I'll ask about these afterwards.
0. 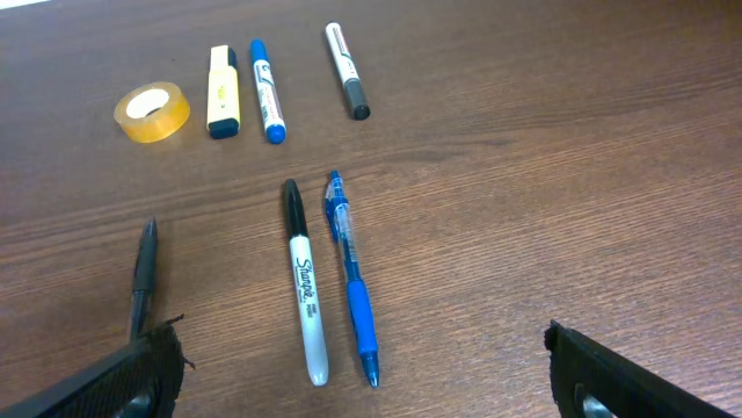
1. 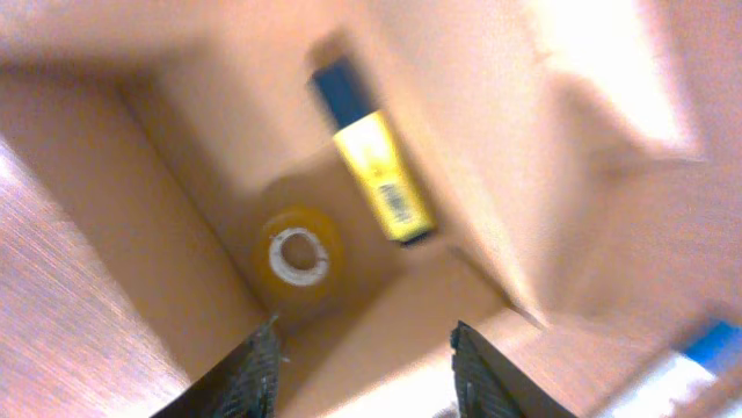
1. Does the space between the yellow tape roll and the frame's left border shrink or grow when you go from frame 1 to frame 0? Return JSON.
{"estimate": "shrink"}
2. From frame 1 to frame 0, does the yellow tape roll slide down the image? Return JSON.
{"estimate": "no"}
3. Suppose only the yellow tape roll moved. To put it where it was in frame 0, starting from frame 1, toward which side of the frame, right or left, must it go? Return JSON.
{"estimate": "left"}
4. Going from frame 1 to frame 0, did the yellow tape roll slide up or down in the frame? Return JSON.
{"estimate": "up"}
